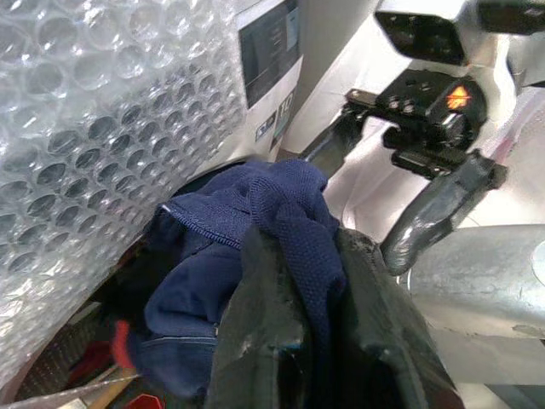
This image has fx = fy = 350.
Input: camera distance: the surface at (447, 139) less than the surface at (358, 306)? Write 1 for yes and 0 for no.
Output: 0
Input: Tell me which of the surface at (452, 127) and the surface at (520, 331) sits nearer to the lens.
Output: the surface at (452, 127)
